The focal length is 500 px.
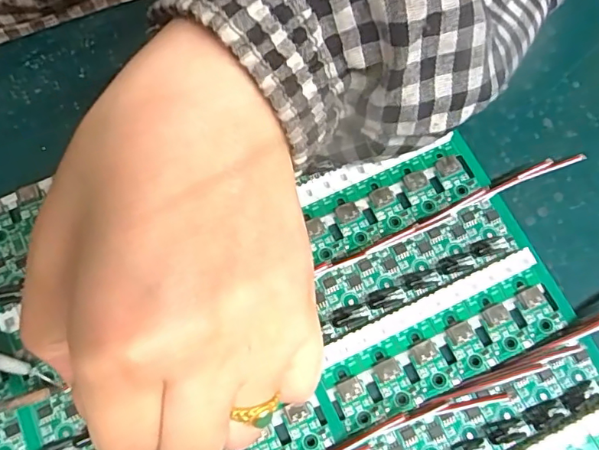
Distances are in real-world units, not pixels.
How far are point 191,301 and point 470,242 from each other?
125 millimetres

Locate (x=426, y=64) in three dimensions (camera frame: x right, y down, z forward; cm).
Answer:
(3.9, -4.9, 15.7)

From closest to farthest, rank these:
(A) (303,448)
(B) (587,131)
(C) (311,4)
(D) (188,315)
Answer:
(D) (188,315) < (C) (311,4) < (A) (303,448) < (B) (587,131)

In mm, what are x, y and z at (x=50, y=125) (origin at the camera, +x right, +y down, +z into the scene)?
(-112, -44, 226)

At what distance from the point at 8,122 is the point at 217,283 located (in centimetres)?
15.7

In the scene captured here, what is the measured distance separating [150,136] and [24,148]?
0.404ft

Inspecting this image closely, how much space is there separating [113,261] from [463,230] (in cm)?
14.2

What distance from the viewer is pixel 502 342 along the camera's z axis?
7.52 inches

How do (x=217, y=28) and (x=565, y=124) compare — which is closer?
(x=217, y=28)

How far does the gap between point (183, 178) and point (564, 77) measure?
193mm

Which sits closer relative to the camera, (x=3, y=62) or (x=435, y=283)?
(x=435, y=283)

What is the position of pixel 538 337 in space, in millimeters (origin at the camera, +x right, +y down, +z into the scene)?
(93, 44, 192)

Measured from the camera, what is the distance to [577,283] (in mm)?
201

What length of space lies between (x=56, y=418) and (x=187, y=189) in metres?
0.112

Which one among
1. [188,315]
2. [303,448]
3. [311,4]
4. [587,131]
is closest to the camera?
[188,315]

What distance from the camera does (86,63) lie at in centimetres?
23.6

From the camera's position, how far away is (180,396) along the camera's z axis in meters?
0.129

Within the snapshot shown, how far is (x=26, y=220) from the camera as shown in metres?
0.208

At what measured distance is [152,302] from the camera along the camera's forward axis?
121 mm

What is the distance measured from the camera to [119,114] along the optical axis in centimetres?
13.4

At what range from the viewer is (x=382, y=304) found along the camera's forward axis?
0.196 metres

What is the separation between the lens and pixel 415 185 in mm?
212

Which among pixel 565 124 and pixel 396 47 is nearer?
pixel 396 47
